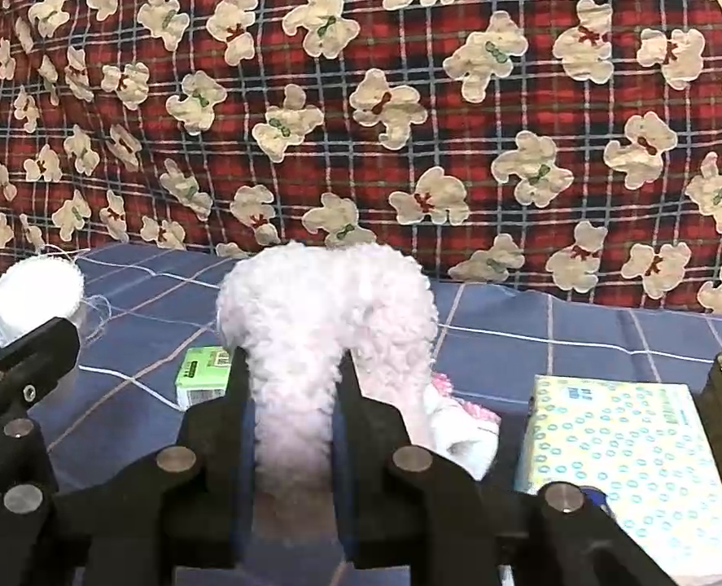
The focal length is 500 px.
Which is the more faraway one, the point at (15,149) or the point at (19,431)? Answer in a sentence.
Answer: That's the point at (15,149).
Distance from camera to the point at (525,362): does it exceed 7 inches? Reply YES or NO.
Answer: YES
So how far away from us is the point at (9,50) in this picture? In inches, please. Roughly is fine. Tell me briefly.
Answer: Maybe 23 inches.
